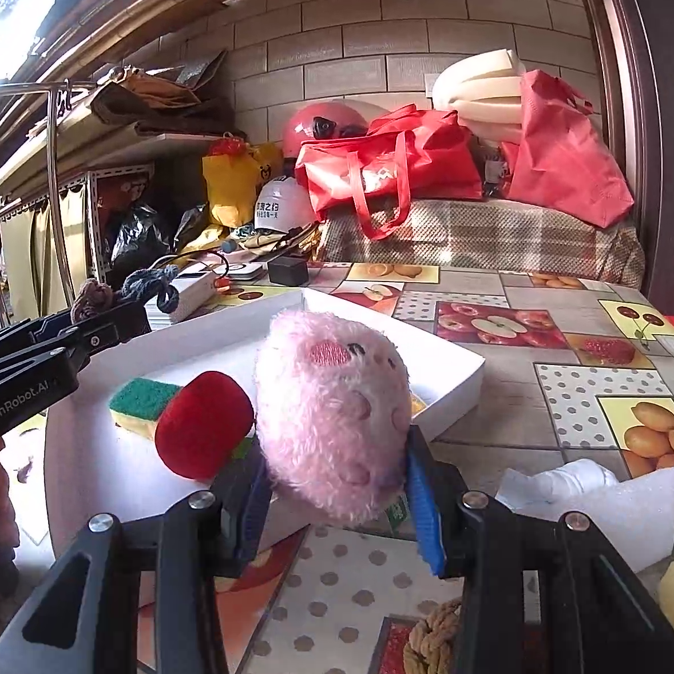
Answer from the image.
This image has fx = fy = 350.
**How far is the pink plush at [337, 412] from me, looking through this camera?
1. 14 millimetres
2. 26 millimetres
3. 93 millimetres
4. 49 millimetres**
3. 93 millimetres

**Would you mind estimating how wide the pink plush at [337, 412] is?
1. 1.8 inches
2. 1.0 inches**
1. 1.8 inches

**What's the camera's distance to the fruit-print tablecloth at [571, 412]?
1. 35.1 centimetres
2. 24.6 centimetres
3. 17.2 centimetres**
2. 24.6 centimetres

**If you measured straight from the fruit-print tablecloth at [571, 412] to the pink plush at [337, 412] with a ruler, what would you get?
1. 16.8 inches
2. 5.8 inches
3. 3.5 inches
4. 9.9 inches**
4. 9.9 inches

